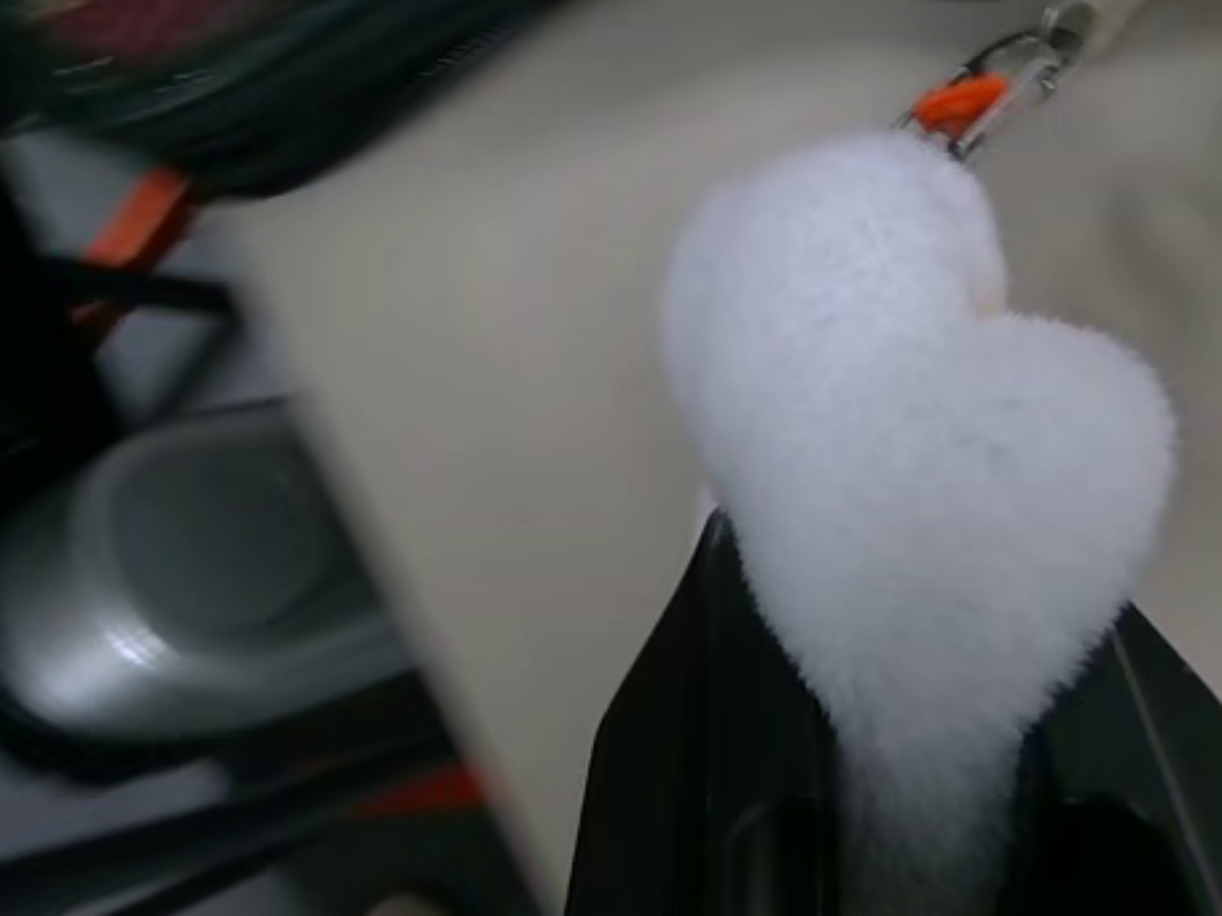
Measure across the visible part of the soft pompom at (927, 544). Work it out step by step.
True span ≈ 2.7 cm
Edge pixels: (756, 600), (1175, 464)
Span in pixels = √((1175 − 756)² + (600 − 464)²) = 441 px
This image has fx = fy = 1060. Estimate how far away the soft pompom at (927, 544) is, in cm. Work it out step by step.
Depth = focal length × true span / span in pixels = 1060 × 2.7 / 441 = 6.5 cm
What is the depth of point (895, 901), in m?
0.066
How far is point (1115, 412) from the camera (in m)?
0.061
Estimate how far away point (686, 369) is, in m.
0.077
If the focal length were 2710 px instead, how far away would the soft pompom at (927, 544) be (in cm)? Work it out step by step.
Depth = focal length × true span / span in pixels = 2710 × 2.7 / 441 = 16.6 cm
